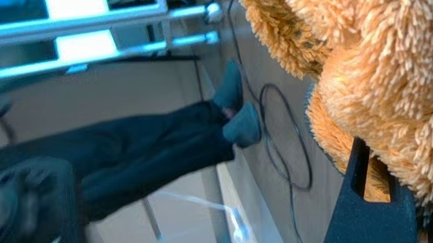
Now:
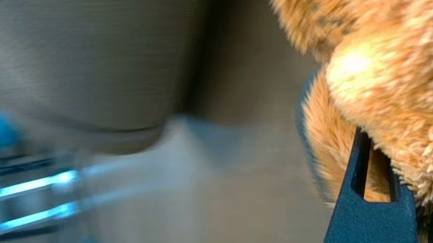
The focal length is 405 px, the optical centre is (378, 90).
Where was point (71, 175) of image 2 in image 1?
[216, 7]
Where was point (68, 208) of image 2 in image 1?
[213, 35]
